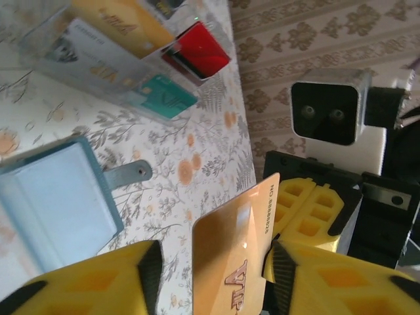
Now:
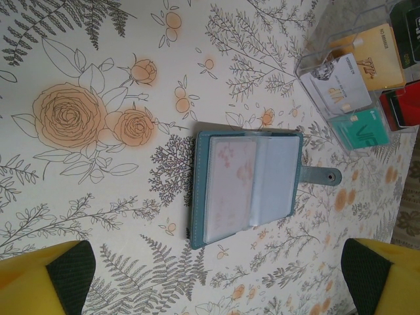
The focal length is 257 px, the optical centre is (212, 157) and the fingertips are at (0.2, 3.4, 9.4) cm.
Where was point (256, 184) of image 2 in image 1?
[32, 236]
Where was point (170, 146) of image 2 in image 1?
out of view
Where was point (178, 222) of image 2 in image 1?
out of view
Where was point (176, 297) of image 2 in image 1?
out of view
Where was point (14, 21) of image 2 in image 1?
out of view
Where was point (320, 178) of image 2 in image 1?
[132, 176]
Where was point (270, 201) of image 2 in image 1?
[75, 240]
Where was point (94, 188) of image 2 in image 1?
out of view
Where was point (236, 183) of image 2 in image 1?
out of view
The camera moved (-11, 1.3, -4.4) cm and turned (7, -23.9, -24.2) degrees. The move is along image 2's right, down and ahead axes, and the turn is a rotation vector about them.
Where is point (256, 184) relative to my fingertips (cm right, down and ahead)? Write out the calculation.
Match in image 1: (32, 236)
Lens distortion: small
Corrected for the turn = (32, 236) rotated by (-7, 23.9, 24.2) degrees = (138, 204)
Disparity in x = 138 - 256 = -118 px
Pixels from centre = 138 - 212 = -74 px
Depth = (focal length · move right - pixels from centre · move ahead) / disparity = (257 · (-11) - (-74) · (-4.4)) / (-118) = (-2827 - 325.6) / (-118) = -3152.6 / (-118) = 26.7 cm
Right of the camera = (x - centre x) · depth / focal length = (256 - 212) · 26.7 / 257 = 4.6 cm
Down from the camera = (y - centre y) · depth / focal length = (184 - 157) · 26.7 / 257 = 2.8 cm
Offset = (right, down, depth) - fingertips = (4.6, 2.8, 26.7) - (0.2, 3.4, 9.4) = (4.4, -0.6, 17.3) cm
Between the fingers? no
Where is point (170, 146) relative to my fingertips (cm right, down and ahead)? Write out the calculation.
Match in image 1: out of view, so can't triangulate
Depth by eye ≈ 20.2 cm
Right of the camera = (x - centre x) · depth / focal length = (170 - 212) · 20.2 / 257 = -3.3 cm
Down from the camera = (y - centre y) · depth / focal length = (146 - 157) · 20.2 / 257 = -0.9 cm
Offset = (right, down, depth) - fingertips = (-3.3, -0.9, 20.2) - (0.2, 3.4, 9.4) = (-3.5, -4.3, 10.8) cm
Between the fingers? no
